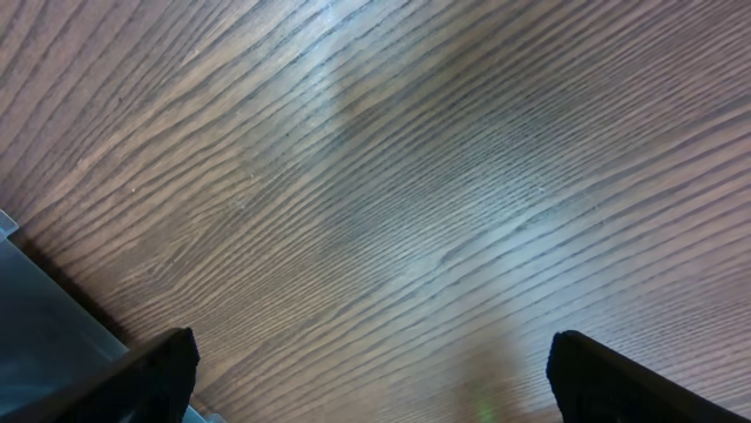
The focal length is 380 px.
[request] Am I, at my fingertips, closer than 170 millimetres to the container at 41,323? Answer yes or no.
[reply] No.
